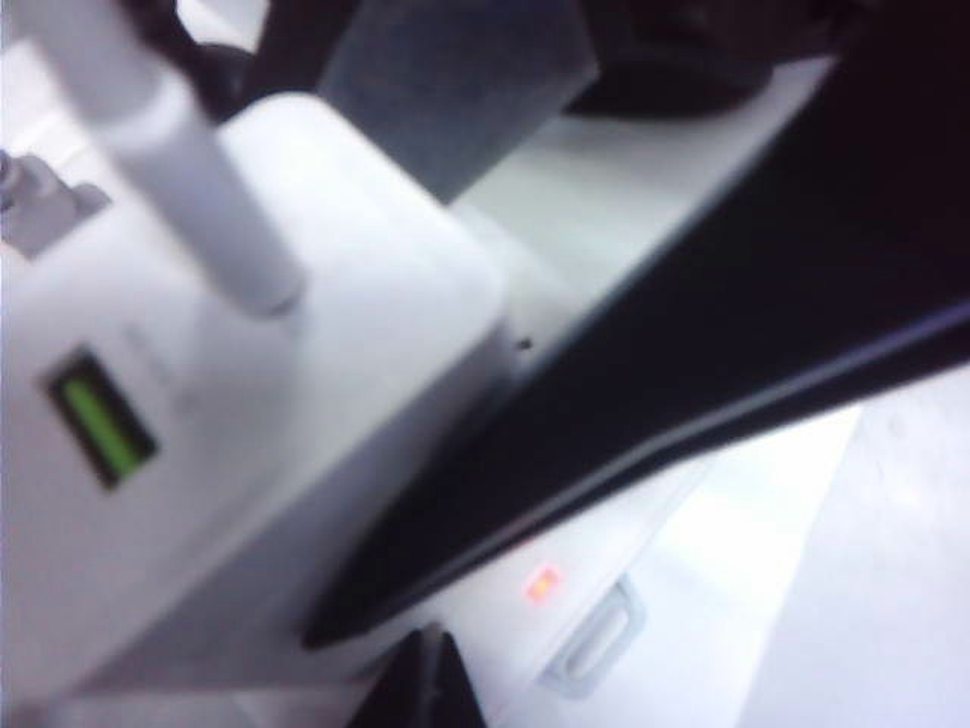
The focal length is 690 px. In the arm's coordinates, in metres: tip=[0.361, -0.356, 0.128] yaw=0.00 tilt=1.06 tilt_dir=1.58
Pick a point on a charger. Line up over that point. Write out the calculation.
Charger: at (229, 426)
Going straight down, the gripper lands at: (430, 641)
Offset right in the image ≈ -0.012 m
Offset up in the image ≈ 0.007 m
Image right, in the arm's axes = (cos(yaw), sin(yaw)) = (cos(0.00), sin(0.00)) = (1.000, 0.000)
Image up, in the arm's axes = (-sin(yaw), cos(yaw)) = (0.000, 1.000)
Move = offset right × image right + offset up × image up = -0.012 × (1.000, 0.000) + 0.007 × (0.000, 1.000) = (-0.012, 0.007) m
New position = tip + move = (0.361, -0.356) + (-0.012, 0.007) = (0.349, -0.349) m
Length of the move = √((-0.012)² + 0.007²) = 0.014 m
Lined up before moving (within 0.02 m)? 0.014 < 0.02, so yes
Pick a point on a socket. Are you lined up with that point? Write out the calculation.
Socket: at (597, 640)
Going straight down, the gripper lands at: (430, 641)
Offset right in the image ≈ 0.029 m
Offset up in the image ≈ 0.008 m
Image right, in the arm's axes = (cos(yaw), sin(yaw)) = (cos(0.00), sin(0.00)) = (1.000, 0.000)
Image up, in the arm's axes = (-sin(yaw), cos(yaw)) = (0.000, 1.000)
Move = offset right × image right + offset up × image up = 0.029 × (1.000, 0.000) + 0.008 × (0.000, 1.000) = (0.029, 0.008) m
New position = tip + move = (0.361, -0.356) + (0.029, 0.008) = (0.390, -0.348) m
Length of the move = √(0.029² + 0.008²) = 0.030 m
Lined up (within 0.02 m)? 0.030 ≥ 0.02, so no
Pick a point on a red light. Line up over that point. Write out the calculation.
Red light: at (541, 583)
Going straight down, the gripper lands at: (430, 641)
Offset right in the image ≈ 0.017 m
Offset up in the image ≈ 0.015 m
Image right, in the arm's axes = (cos(yaw), sin(yaw)) = (cos(0.00), sin(0.00)) = (1.000, 0.000)
Image up, in the arm's axes = (-sin(yaw), cos(yaw)) = (0.000, 1.000)
Move = offset right × image right + offset up × image up = 0.017 × (1.000, 0.000) + 0.015 × (0.000, 1.000) = (0.017, 0.015) m
New position = tip + move = (0.361, -0.356) + (0.017, 0.015) = (0.378, -0.341) m
Length of the move = √(0.017² + 0.015²) = 0.023 m
Lined up before moving (within 0.02 m)? 0.023 ≥ 0.02, so no
